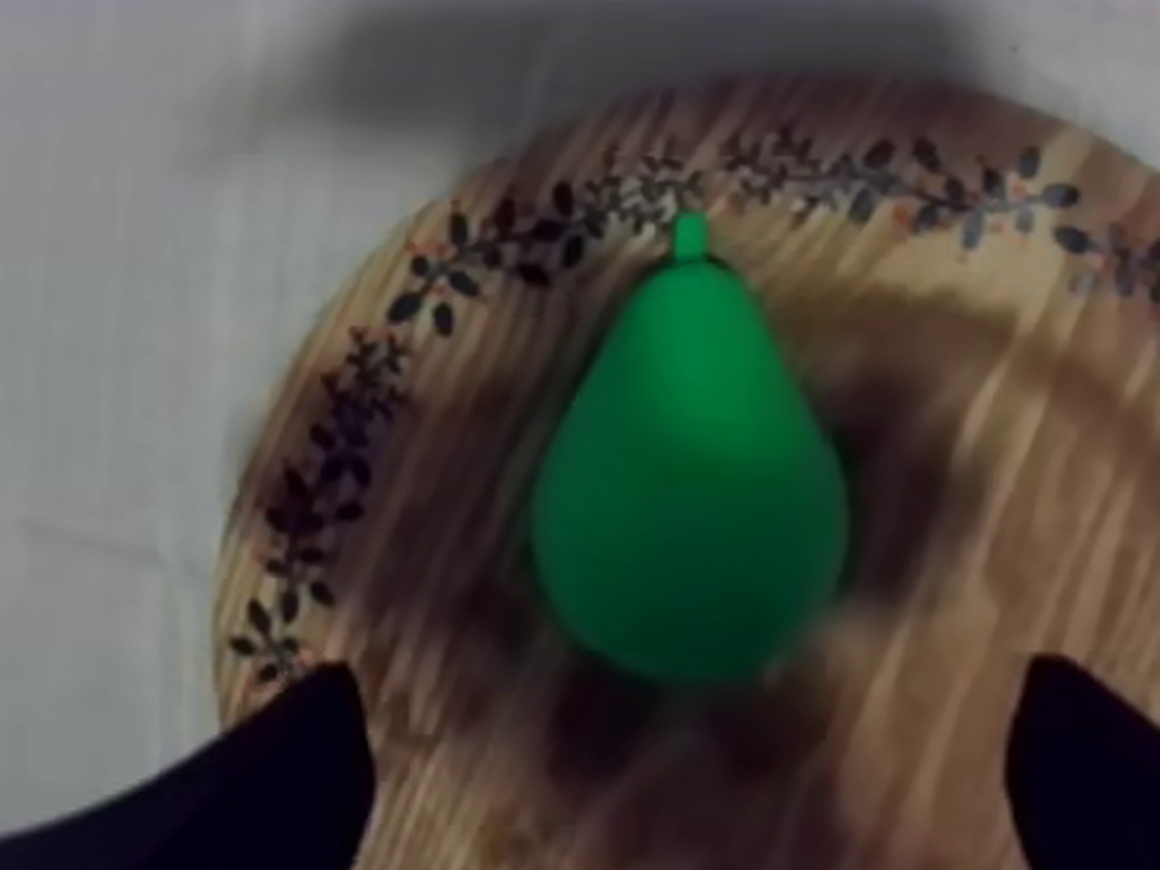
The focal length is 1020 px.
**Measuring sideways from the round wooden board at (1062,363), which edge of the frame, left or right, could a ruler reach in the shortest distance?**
right

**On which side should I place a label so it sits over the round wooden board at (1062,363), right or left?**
right

